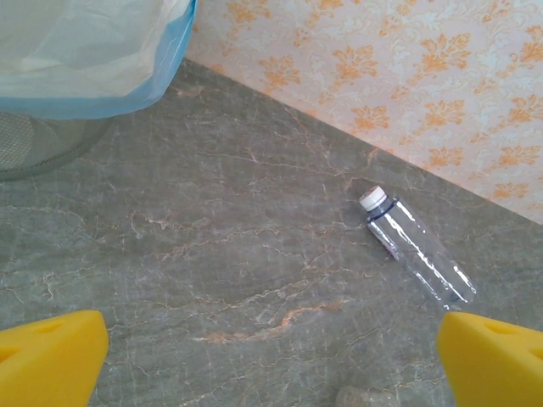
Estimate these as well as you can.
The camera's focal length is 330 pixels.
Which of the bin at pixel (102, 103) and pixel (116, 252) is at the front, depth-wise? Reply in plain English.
Out of the bin at pixel (102, 103) and pixel (116, 252), closest to the camera is the bin at pixel (102, 103).
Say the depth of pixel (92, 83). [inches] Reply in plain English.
The camera sees pixel (92, 83) at a depth of 7.2 inches.
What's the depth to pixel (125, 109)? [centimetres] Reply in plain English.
Pixel (125, 109) lies at roughly 21.0 centimetres from the camera.
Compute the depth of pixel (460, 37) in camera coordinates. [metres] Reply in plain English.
The range from the camera to pixel (460, 37) is 0.344 metres.
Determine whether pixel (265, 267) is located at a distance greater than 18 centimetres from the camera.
Yes
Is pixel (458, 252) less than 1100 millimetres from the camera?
Yes
